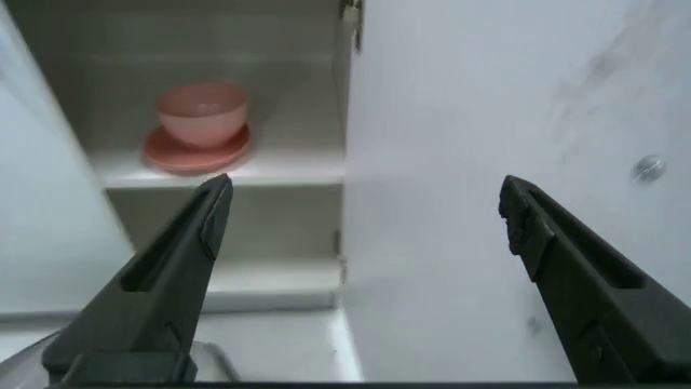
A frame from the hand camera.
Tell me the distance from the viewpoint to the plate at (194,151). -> 540 mm
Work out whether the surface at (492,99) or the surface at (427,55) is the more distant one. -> The surface at (427,55)
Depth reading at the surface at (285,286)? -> 706 mm
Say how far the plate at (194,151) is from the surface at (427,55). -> 413 mm
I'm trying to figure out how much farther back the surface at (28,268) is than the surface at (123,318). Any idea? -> 520 mm
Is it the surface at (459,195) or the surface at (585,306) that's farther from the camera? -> The surface at (459,195)
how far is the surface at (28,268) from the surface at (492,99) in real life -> 750 mm
